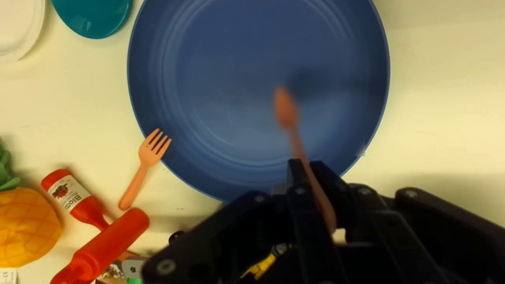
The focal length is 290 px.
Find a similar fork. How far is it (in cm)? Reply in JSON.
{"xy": [148, 158], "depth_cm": 31.1}
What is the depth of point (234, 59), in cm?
29.7
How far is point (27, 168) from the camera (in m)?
0.403
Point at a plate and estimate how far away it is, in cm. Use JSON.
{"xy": [236, 78], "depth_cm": 30.2}
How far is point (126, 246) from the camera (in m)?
0.343
